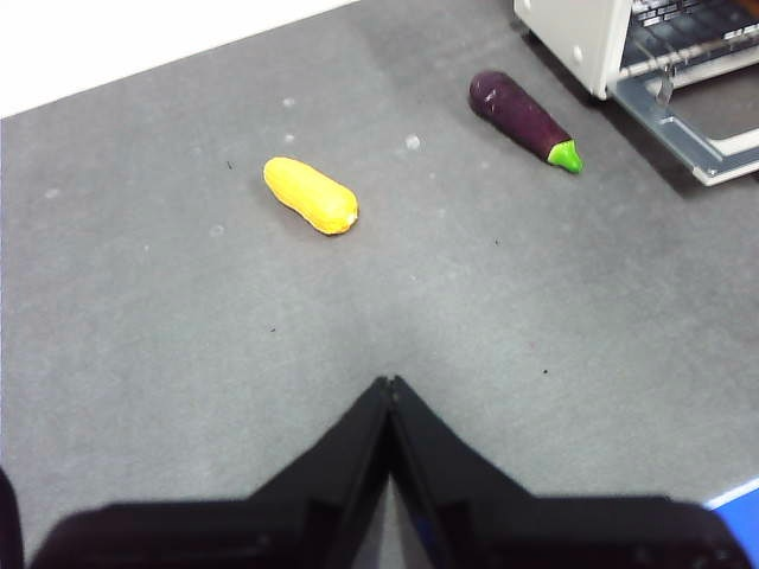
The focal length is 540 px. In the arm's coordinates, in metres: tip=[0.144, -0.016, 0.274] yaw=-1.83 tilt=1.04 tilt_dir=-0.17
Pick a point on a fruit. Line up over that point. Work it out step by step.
Fruit: at (311, 196)
Where the gripper would land: below the picture
Offset right in the picture ≈ -0.109 m
Offset up in the picture ≈ 0.335 m
Picture right, in the arm's axes = (cos(yaw), sin(yaw)) = (cos(-1.83), sin(-1.83)) = (-0.256, -0.967)
Picture up, in the arm's axes = (-sin(yaw), cos(yaw)) = (0.967, -0.256)
Move = offset right × picture right + offset up × picture up = -0.109 × (-0.256, -0.967) + 0.335 × (0.967, -0.256) = (0.352, 0.020) m
Goal = tip + move = (0.144, -0.016) + (0.352, 0.020) = (0.496, 0.004) m
Length of the move = √(0.352² + 0.020²) = 0.353 m
Already lined up (within 0.02 m)? 0.353 ≥ 0.02, so no
